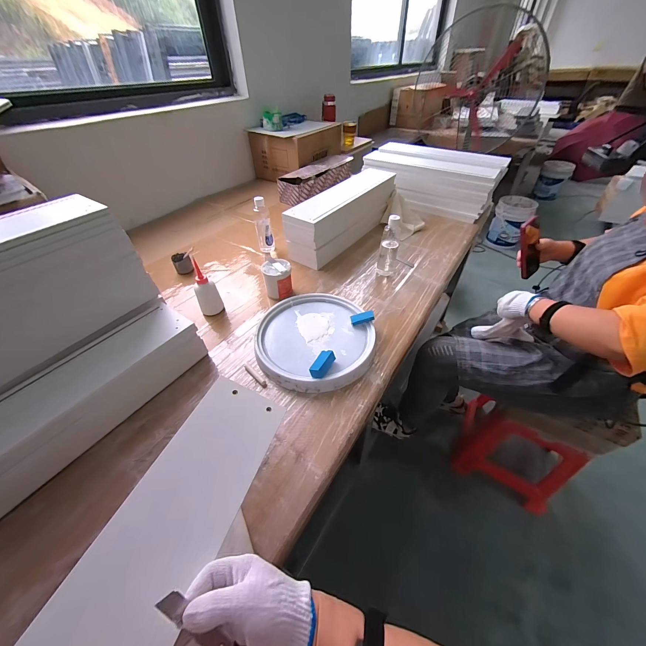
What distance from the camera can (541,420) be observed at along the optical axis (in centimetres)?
87.7

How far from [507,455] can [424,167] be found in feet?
4.469

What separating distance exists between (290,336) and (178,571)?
17.83 inches

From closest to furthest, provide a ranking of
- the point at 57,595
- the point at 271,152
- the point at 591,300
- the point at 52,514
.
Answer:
1. the point at 57,595
2. the point at 52,514
3. the point at 591,300
4. the point at 271,152

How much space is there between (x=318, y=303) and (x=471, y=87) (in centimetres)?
185.1

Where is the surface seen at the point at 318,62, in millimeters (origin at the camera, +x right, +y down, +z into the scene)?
(-28, -1574, 1655)

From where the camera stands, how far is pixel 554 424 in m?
0.860

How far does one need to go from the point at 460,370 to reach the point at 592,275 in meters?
0.370

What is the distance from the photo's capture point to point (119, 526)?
1.051 ft

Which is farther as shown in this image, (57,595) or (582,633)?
(582,633)

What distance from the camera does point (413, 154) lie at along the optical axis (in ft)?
4.254

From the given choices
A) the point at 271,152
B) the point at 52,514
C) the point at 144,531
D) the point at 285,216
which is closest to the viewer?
the point at 144,531

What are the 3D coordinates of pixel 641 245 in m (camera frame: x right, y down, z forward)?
(0.686, -0.168, 0.591)

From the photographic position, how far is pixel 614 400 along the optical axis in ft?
2.277

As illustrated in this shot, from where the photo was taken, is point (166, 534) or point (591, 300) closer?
point (166, 534)

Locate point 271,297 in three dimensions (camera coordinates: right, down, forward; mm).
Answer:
(-148, -74, 794)

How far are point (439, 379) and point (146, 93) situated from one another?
160.8 cm

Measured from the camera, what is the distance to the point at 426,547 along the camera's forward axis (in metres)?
1.060

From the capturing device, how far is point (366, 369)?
0.624 metres

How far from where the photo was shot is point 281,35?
4.786 ft

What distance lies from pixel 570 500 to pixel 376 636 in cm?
128.2

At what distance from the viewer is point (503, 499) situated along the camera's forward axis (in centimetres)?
110.0

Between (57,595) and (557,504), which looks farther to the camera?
(557,504)
